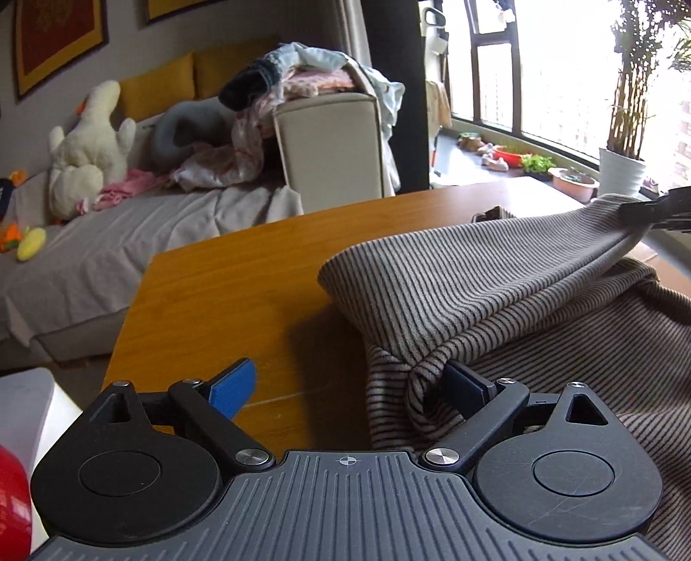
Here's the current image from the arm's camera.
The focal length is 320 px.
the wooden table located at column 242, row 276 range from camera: 30.5 cm
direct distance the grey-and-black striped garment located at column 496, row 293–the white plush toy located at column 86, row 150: 145.4 cm
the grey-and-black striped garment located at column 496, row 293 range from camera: 16.2 cm
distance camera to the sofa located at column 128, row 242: 70.0 cm
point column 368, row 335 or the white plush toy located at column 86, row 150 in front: Point column 368, row 335
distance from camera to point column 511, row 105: 238.9 cm
